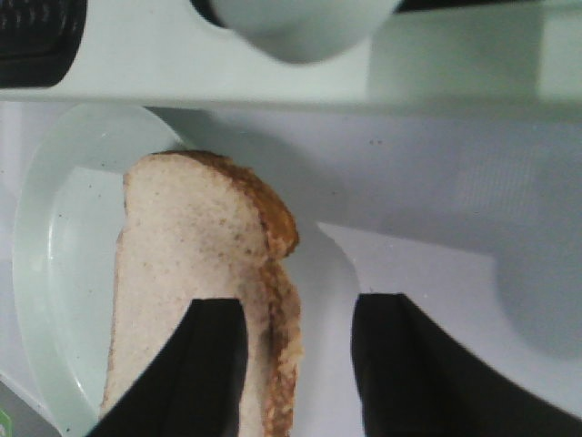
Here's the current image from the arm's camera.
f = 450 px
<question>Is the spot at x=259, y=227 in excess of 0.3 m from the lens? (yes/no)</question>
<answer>no</answer>
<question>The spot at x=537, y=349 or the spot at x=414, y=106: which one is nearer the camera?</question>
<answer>the spot at x=414, y=106</answer>
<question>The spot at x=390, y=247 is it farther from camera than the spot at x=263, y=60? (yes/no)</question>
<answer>yes</answer>
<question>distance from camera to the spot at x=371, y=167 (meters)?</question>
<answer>0.16 m</answer>
